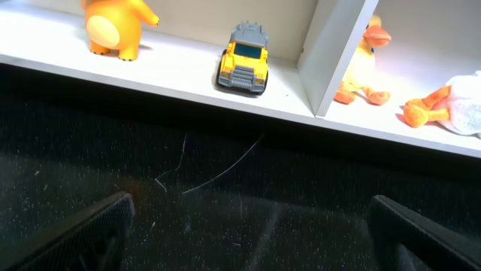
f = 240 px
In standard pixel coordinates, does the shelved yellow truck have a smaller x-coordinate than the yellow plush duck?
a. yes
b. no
a
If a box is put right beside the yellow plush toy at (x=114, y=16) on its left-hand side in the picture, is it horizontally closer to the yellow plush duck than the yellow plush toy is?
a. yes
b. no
b
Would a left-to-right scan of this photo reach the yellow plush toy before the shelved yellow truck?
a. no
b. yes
b
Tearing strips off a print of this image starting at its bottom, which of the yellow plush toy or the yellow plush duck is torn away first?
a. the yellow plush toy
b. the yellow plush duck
b
